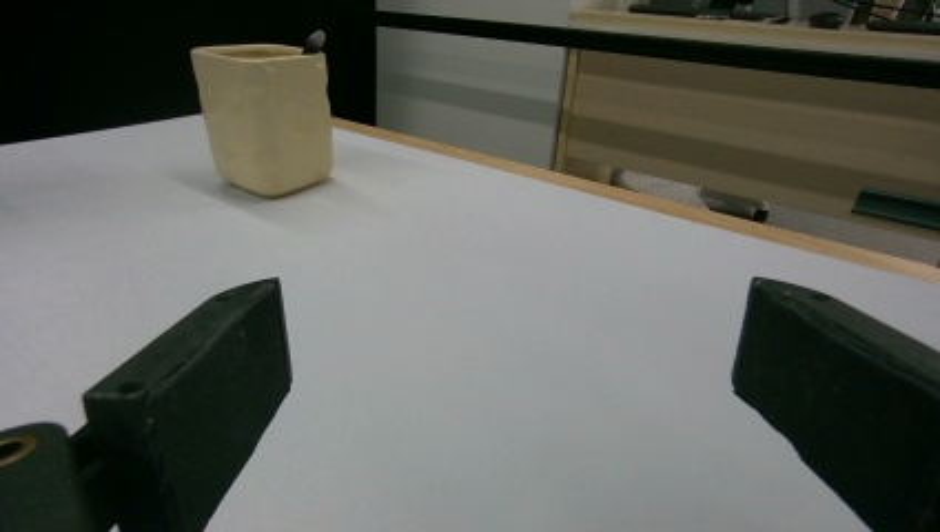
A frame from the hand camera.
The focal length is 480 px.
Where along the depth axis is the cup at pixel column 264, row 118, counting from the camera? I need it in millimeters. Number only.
364
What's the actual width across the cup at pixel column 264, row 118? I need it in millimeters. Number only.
100
